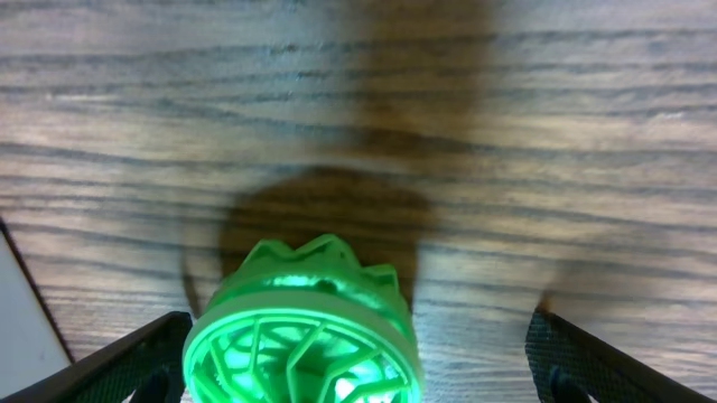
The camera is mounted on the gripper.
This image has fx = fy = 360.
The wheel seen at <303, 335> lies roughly 3 centimeters from the fingertips.
